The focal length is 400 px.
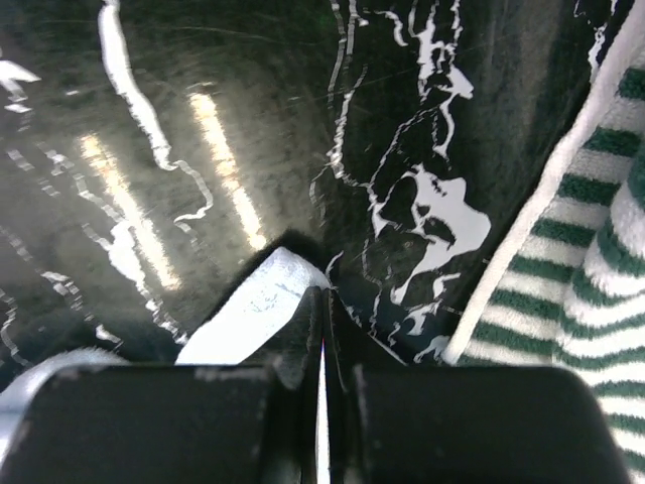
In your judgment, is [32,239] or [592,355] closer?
[592,355]

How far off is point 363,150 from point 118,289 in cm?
12.0

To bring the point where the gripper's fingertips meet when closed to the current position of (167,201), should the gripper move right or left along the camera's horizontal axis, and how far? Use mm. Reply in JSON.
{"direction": "left", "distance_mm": 55}

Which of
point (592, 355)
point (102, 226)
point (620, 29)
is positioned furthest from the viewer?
point (102, 226)

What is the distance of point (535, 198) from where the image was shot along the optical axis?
0.413ft

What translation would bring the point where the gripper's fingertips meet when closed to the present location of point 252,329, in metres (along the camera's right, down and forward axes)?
(-0.027, 0.012, 0.003)

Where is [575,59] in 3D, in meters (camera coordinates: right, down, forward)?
(0.068, -0.051, 0.106)

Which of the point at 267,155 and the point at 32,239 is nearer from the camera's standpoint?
the point at 267,155

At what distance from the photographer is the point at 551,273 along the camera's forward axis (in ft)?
0.452

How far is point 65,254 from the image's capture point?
15.9cm

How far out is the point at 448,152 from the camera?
0.405ft

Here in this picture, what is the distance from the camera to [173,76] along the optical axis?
0.117 m

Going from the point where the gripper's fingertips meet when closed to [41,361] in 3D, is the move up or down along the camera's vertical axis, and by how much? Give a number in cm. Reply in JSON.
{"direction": "down", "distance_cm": 3.9}

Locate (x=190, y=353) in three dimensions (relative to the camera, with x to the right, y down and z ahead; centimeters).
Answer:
(-6.0, 4.7, 17.4)

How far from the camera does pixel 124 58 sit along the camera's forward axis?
115 mm

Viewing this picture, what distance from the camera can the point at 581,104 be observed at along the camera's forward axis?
4.43 inches

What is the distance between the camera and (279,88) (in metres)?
0.117

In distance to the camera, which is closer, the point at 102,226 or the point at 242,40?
the point at 242,40

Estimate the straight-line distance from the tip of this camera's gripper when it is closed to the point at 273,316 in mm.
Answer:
19

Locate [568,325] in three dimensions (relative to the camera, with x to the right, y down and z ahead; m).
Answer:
(0.077, 0.025, 0.125)

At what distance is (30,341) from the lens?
0.191 metres

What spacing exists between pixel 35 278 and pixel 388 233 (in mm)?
150

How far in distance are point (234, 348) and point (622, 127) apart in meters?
0.147

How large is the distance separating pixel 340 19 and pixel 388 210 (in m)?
0.060

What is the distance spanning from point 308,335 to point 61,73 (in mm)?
109

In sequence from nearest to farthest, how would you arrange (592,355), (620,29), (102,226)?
(620,29), (592,355), (102,226)

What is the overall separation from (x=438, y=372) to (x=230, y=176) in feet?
0.376
